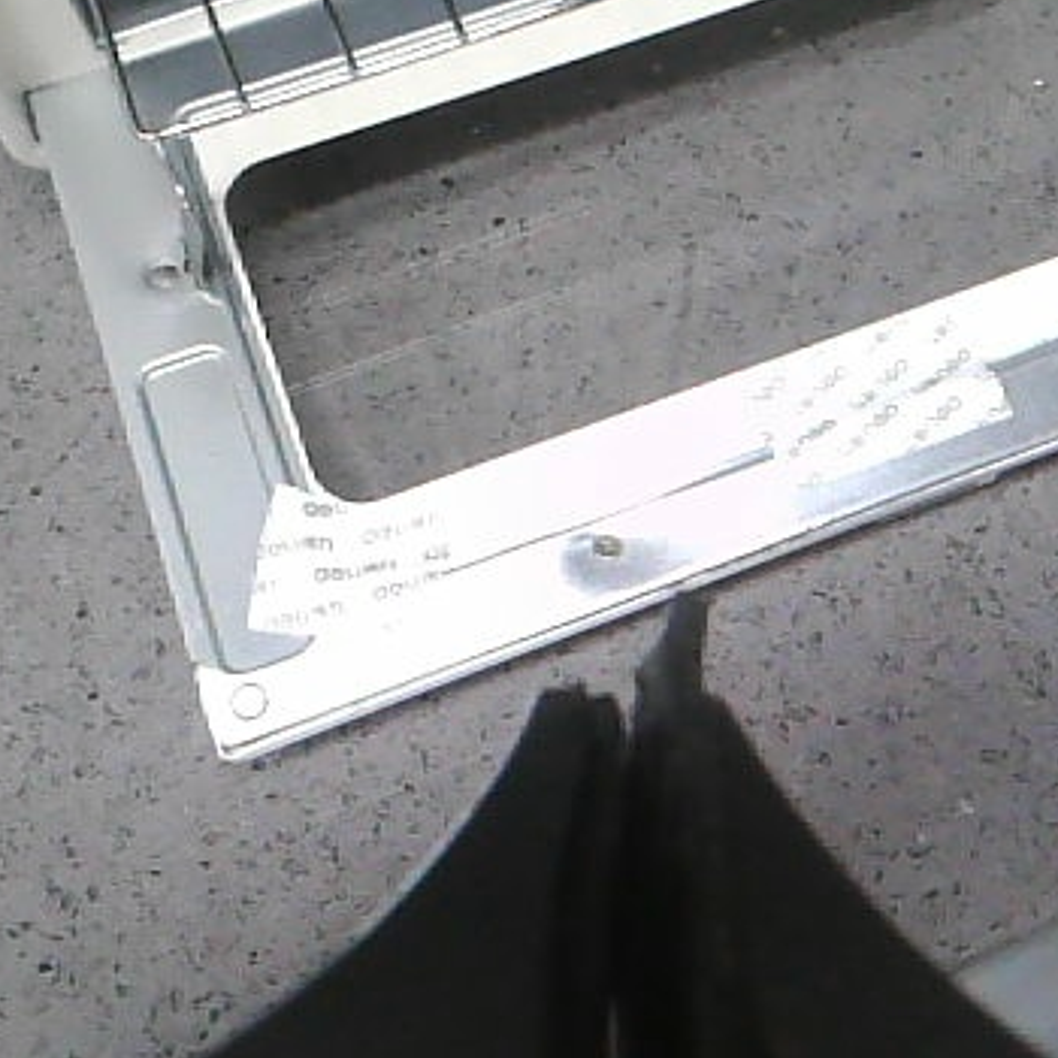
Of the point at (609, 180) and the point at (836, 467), the point at (609, 180) is lower.
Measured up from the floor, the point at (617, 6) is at 1.6in.
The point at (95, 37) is 2.0in above the floor.
